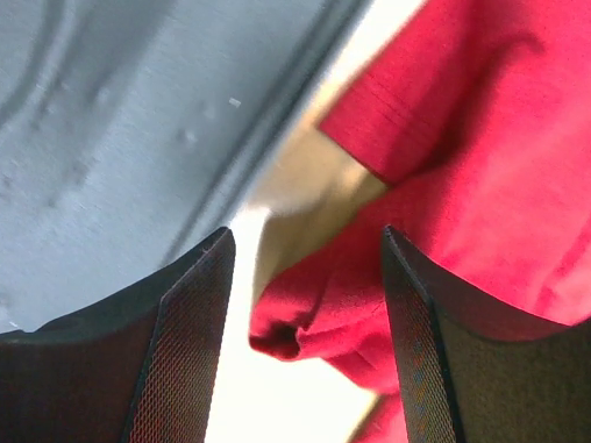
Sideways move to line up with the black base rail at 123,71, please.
left by 2.3 in
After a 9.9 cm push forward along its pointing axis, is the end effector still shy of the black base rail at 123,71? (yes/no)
no
